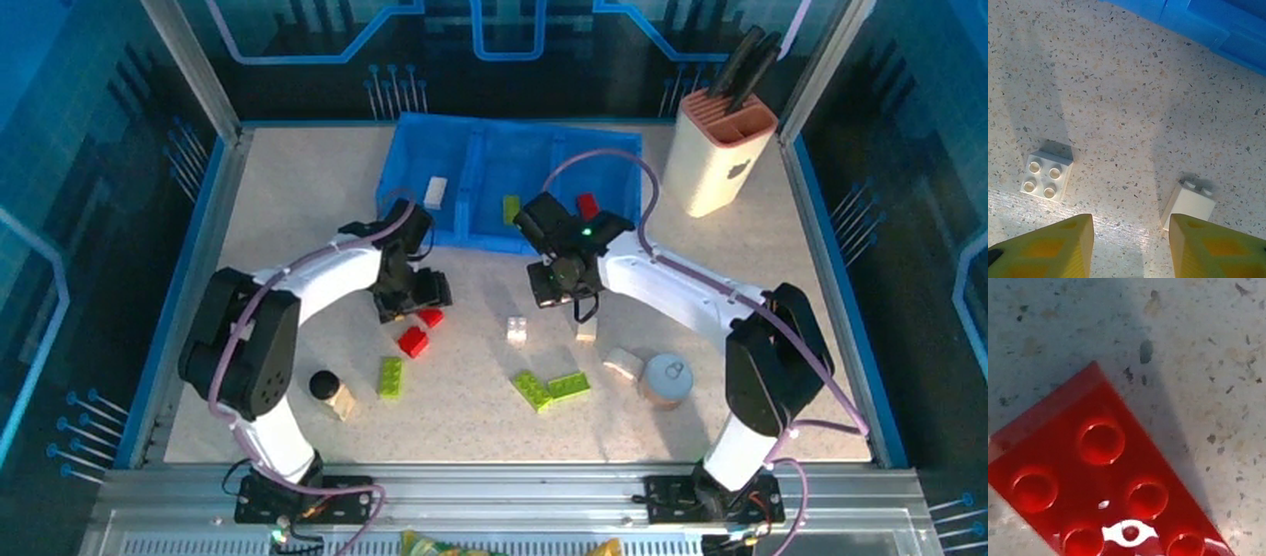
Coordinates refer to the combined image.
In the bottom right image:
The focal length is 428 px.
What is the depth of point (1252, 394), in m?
0.11
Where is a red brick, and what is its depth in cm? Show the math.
Pixel: (1115, 517)
Opposite edges: (1059, 555), (1174, 472)
Size in pixels = sqrt((1174 - 1059)^2 + (555 - 472)^2) = 142 px
Physical size: about 2.9 cm
Depth = focal length * physical size / size in pixels = 428 * 2.9 / 142 = 8.7 cm
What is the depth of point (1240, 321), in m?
0.10
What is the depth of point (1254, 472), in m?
0.12
